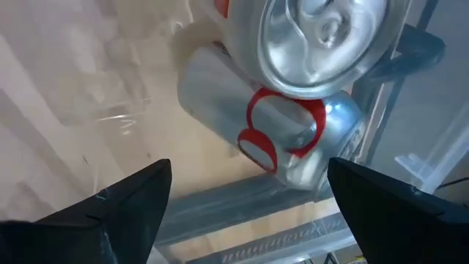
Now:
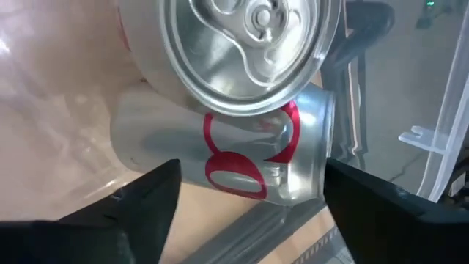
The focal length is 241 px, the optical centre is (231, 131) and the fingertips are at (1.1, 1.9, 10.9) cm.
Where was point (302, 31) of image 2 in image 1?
[355, 46]
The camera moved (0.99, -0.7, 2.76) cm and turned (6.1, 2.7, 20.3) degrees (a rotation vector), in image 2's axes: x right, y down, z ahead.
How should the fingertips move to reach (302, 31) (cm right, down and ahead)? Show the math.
Same point in image 1: (355, 46)
Lens distortion: small, but the point shifts too little to triangulate reliably
Depth ≈ 9.0 cm
Right of the camera = (x − centre x) × depth ÷ focal length = (302 − 231) × 9.0 ÷ 241 = 2.7 cm
Down from the camera = (y − centre y) × depth ÷ focal length = (31 − 131) × 9.0 ÷ 241 = -3.7 cm
Offset = (right, down, depth) − fingertips = (2.7, -3.7, 9.0) − (1.1, 1.9, 10.9) = (1.6, -5.6, -1.9) cm
Between the fingers? no
